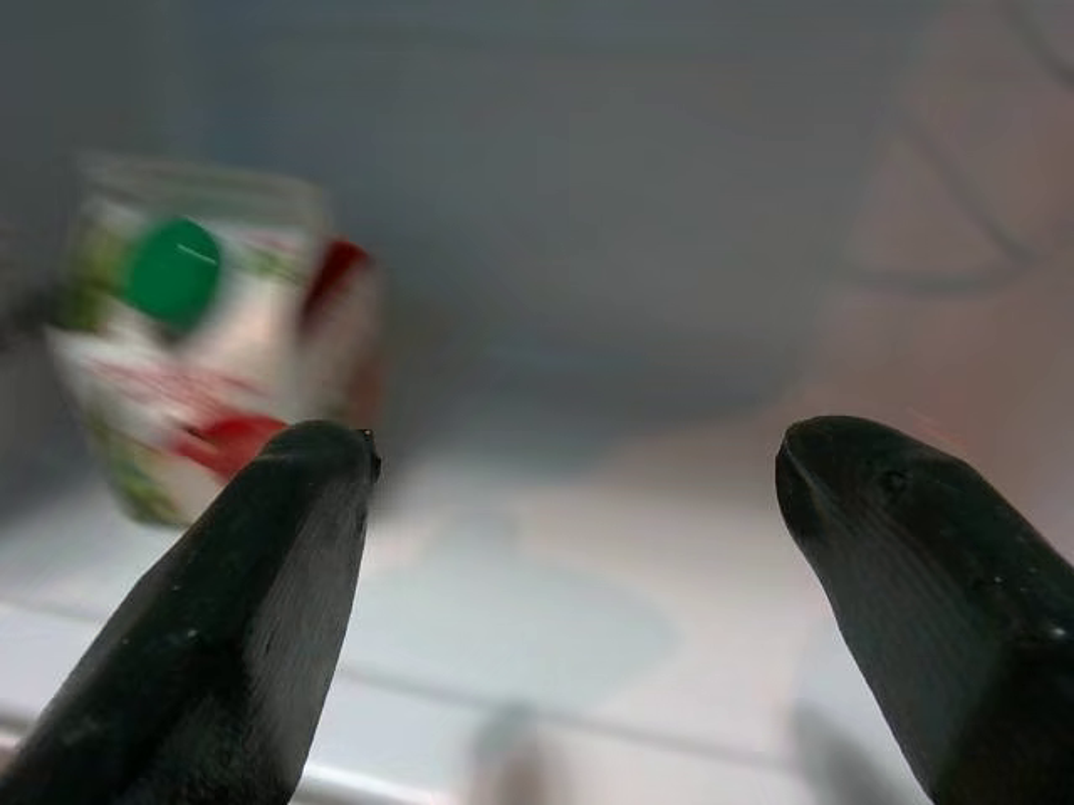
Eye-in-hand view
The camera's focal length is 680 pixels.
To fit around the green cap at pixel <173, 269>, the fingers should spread 2cm.
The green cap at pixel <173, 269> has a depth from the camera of 17cm.
